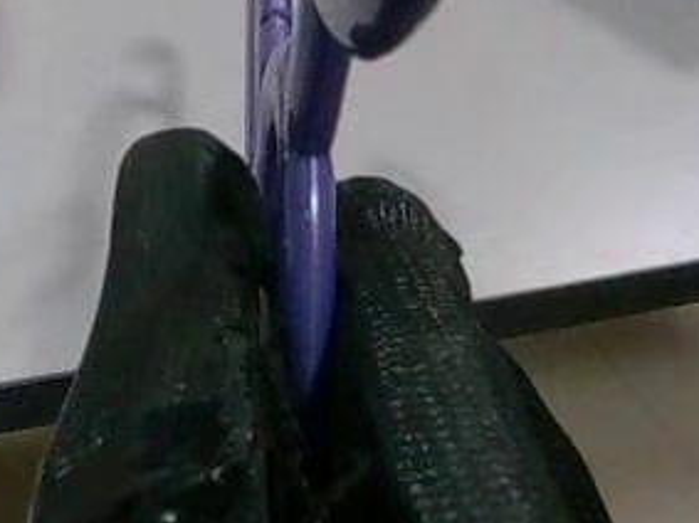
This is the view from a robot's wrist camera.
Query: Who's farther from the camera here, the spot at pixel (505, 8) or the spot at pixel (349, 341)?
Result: spot at pixel (505, 8)
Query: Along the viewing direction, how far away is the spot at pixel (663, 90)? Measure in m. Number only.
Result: 0.336
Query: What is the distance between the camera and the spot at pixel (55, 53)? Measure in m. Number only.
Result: 0.314
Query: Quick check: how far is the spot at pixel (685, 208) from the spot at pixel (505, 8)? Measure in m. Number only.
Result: 0.118
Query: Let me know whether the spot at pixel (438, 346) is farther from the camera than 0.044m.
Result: Yes
